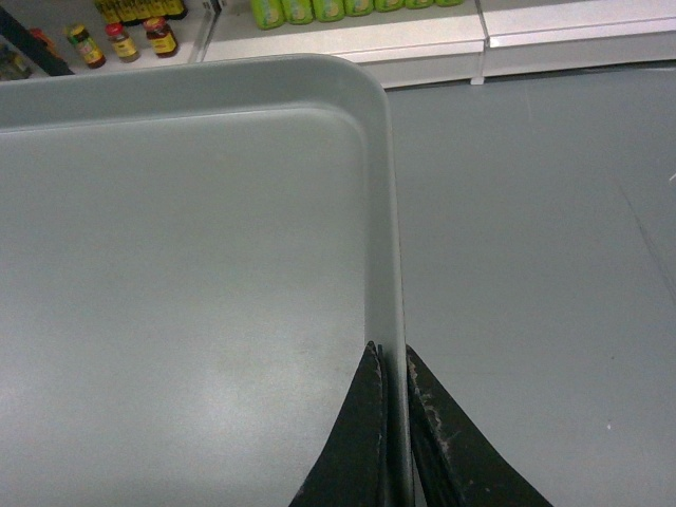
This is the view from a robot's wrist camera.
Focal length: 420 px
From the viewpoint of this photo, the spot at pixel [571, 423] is 0.81 meters away.
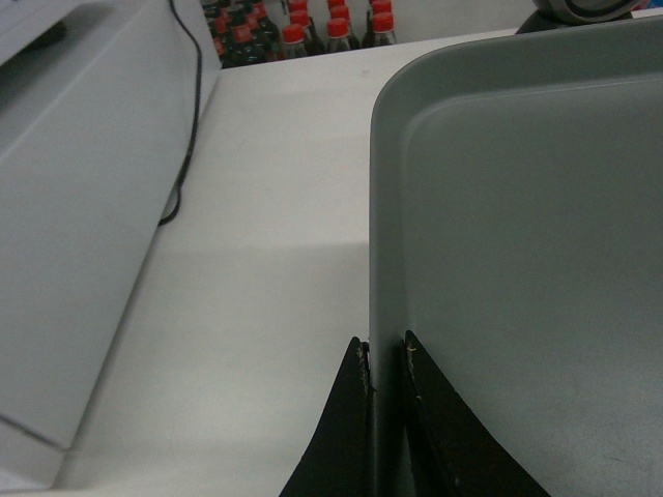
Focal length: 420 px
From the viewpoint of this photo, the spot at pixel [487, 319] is 0.11 meters away.
